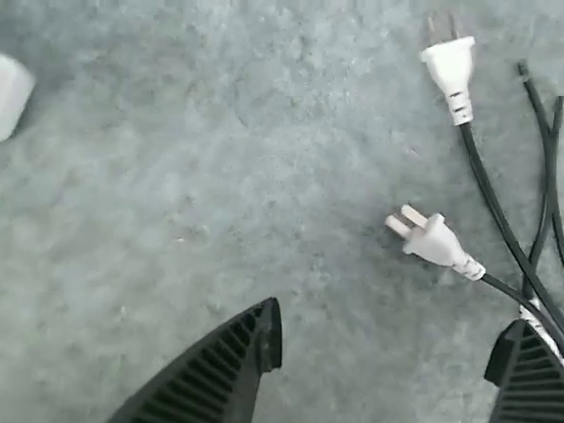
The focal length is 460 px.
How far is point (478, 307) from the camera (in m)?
0.245
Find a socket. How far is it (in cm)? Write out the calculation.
Pixel: (4, 95)
Edge pixels: (10, 57), (10, 135)
Apparent span = 135 − 57 = 78 px
Actual span ≈ 3.2 cm
Distance = focal length × actual span / apparent span = 460 × 3.2 / 78 = 18.9 cm
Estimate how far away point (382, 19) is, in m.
0.226
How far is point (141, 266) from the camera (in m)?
0.210
